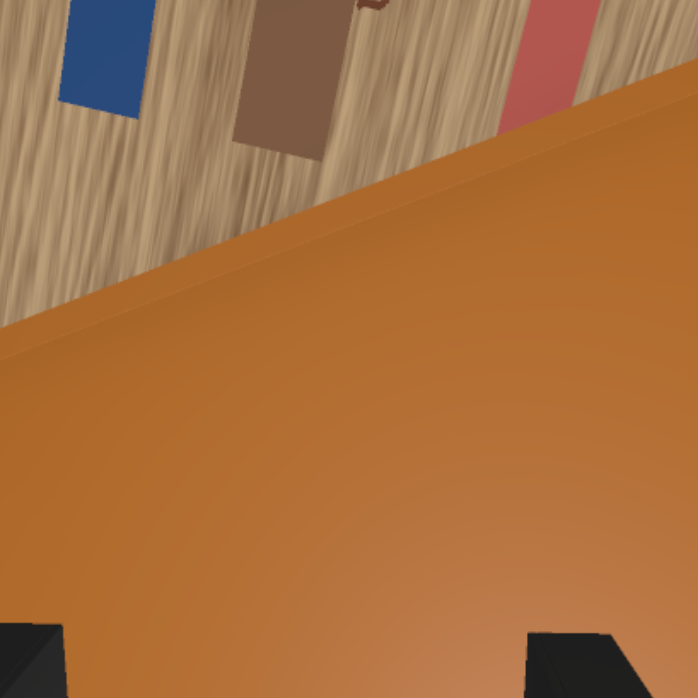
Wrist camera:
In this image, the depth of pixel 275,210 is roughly 167 mm.
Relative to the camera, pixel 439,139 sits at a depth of 164 mm.
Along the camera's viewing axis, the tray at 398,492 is 174 mm out.
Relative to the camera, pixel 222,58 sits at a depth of 162 mm.
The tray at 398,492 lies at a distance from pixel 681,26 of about 125 mm.
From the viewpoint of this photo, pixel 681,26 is 160 mm away.
